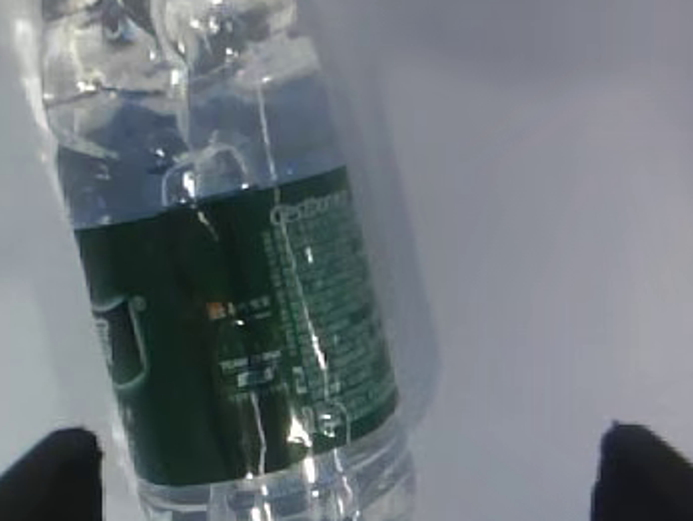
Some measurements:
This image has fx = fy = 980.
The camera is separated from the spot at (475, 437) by 0.258 m.
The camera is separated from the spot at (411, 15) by 0.240 m.
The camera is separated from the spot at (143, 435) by 0.206 m.
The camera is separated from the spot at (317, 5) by 0.236 m.
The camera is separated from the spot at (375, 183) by 0.244 m.
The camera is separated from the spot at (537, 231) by 0.252 m.
